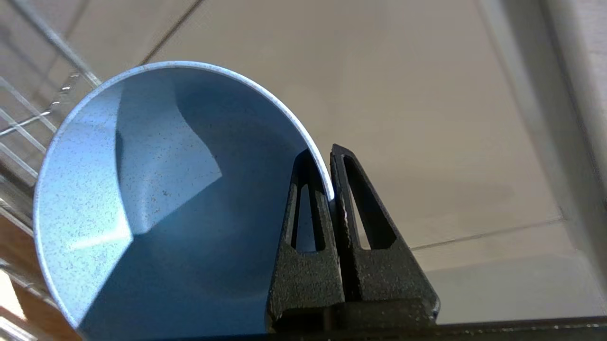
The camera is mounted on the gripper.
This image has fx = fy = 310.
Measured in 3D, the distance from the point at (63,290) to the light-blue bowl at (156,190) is 6.0 cm.
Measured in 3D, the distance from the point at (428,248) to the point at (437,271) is 4.2 cm.
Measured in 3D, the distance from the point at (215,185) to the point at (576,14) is 23.2 cm.
